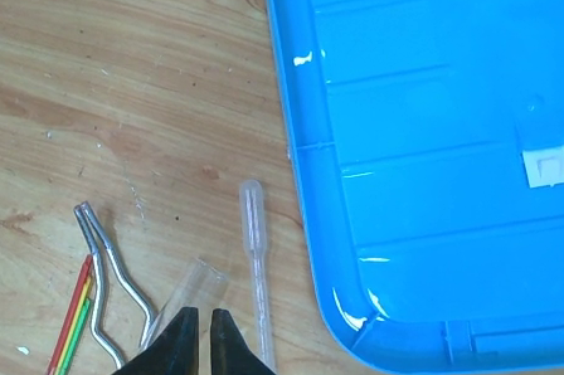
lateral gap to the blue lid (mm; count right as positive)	122
